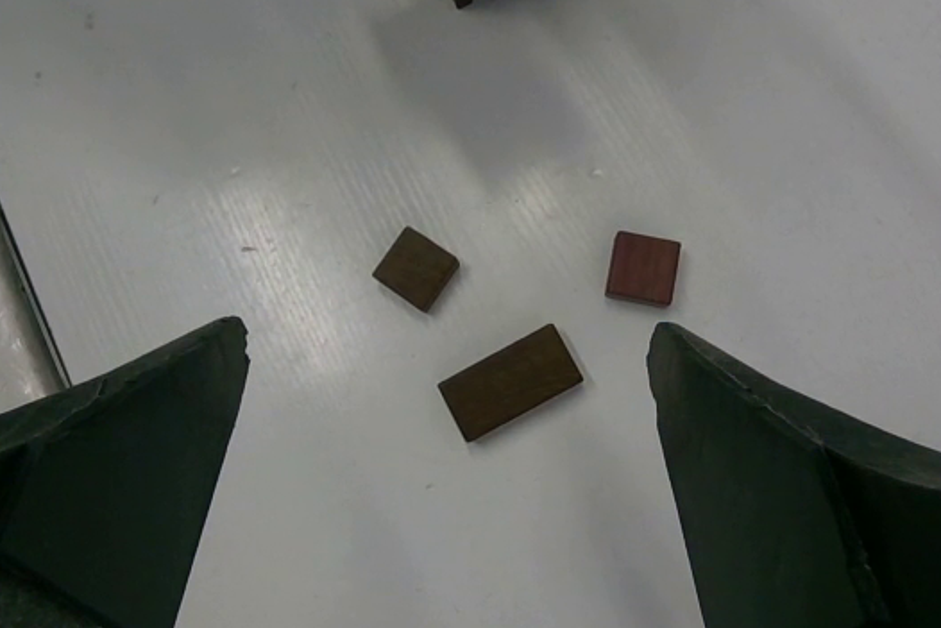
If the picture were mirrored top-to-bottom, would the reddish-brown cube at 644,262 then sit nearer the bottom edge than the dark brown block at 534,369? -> yes
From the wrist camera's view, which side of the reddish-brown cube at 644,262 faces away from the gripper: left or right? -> right
